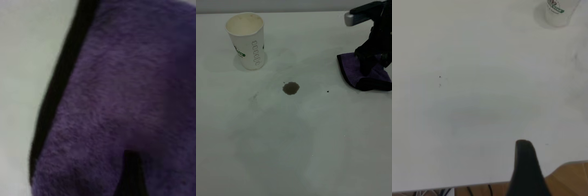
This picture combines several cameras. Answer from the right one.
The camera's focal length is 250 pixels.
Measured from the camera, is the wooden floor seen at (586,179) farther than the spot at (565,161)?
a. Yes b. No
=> a
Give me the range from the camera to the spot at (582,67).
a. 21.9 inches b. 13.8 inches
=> a
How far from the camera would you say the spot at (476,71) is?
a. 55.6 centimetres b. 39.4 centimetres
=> a
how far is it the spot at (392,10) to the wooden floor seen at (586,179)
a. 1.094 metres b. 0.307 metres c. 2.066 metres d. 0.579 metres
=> a
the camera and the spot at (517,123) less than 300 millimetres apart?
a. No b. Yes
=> a
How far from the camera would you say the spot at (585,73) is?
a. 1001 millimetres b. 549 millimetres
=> b
